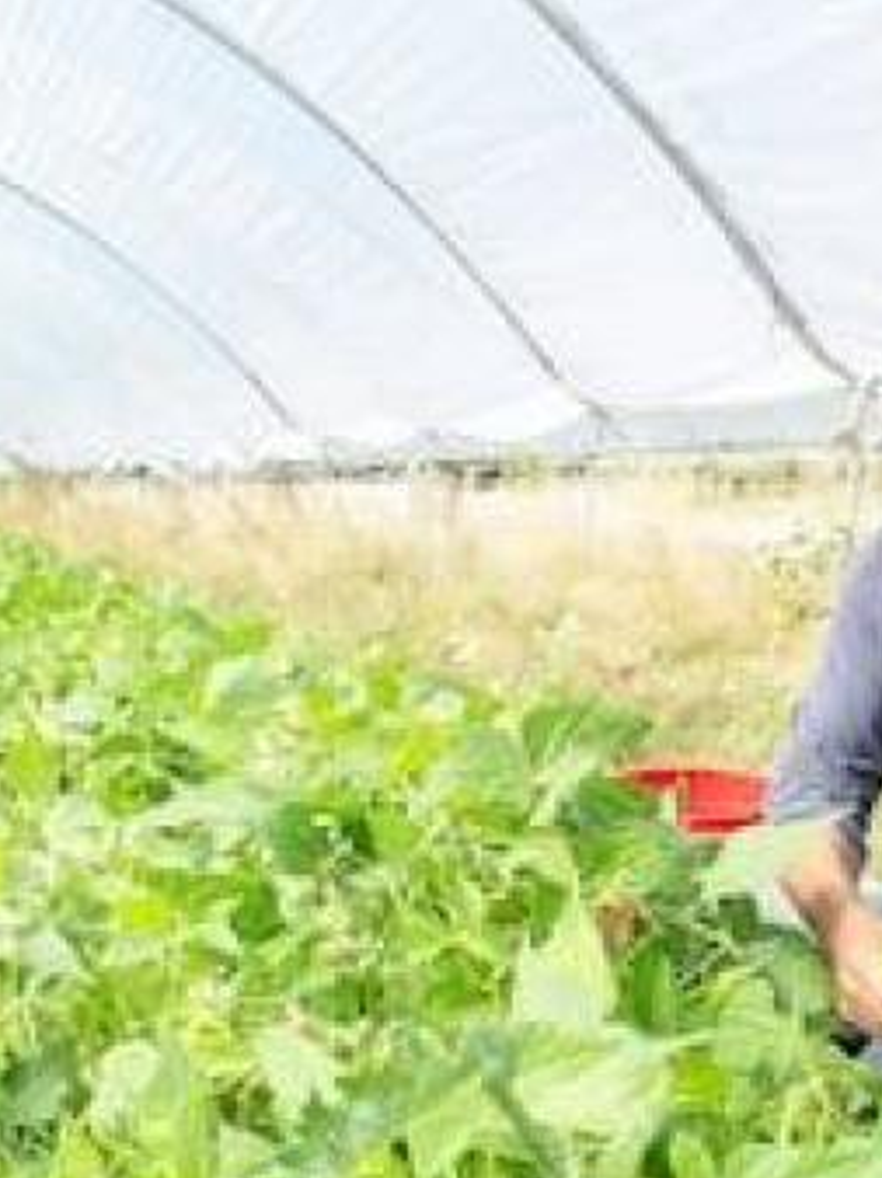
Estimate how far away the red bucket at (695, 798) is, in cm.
349.2
